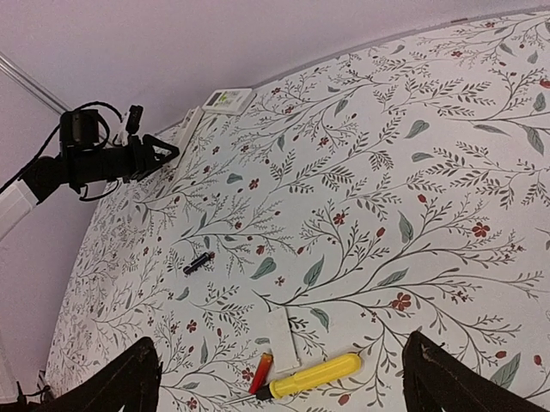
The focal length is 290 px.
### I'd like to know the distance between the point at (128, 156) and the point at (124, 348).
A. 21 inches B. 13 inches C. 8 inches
B

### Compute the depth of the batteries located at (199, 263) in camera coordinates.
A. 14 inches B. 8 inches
A

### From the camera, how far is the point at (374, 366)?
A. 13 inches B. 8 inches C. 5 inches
B

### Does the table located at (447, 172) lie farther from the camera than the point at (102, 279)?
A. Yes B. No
B

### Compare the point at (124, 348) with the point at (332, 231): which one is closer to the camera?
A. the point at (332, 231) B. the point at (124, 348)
A

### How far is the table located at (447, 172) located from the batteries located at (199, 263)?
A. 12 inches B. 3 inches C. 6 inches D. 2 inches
A

